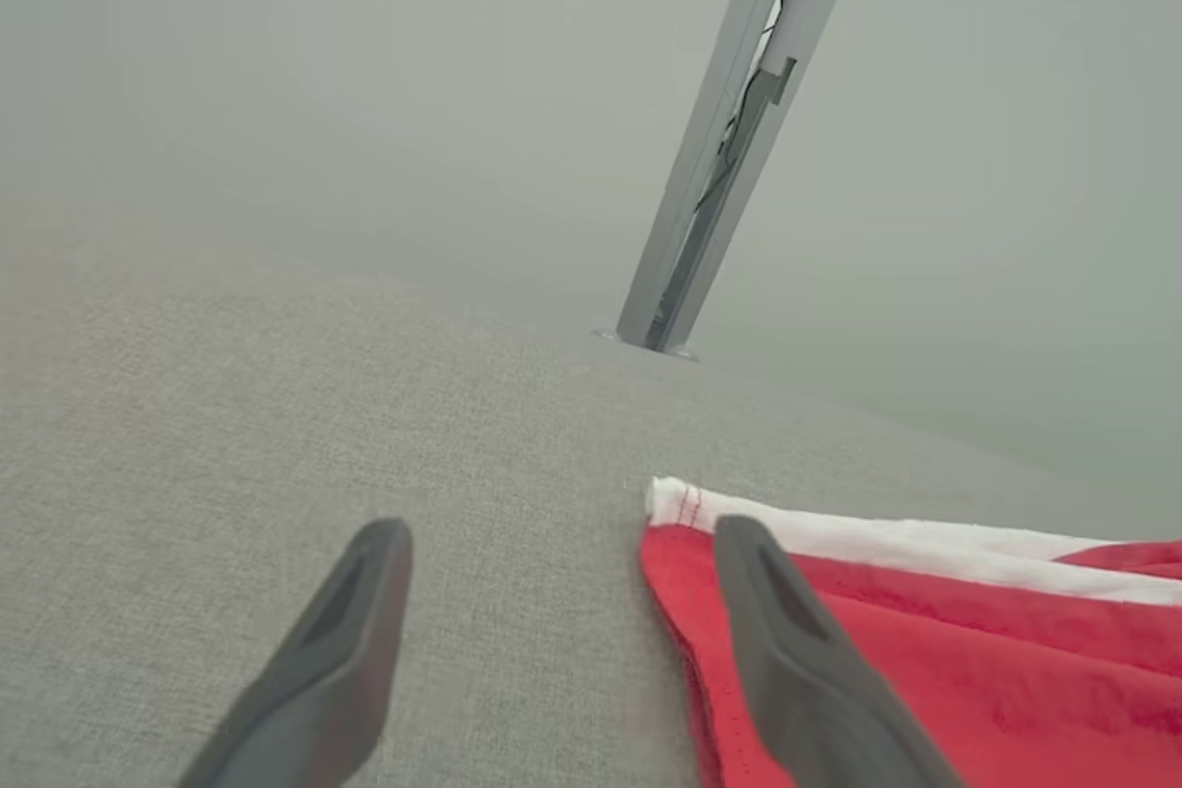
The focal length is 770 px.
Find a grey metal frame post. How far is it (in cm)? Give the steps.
Location: (752, 83)
Edges: (699, 93), (779, 127)
Apparent span = sqrt((779 - 699)^2 + (127 - 93)^2) = 87 px
True span ≈ 7.0 cm
Depth = focal length * true span / apparent span = 770 * 7.0 / 87 = 62.0 cm
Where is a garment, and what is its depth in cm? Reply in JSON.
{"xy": [1173, 693], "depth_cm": 22.8}
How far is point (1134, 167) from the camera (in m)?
0.600
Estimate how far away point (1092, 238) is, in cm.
63.5
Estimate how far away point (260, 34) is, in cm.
58.1
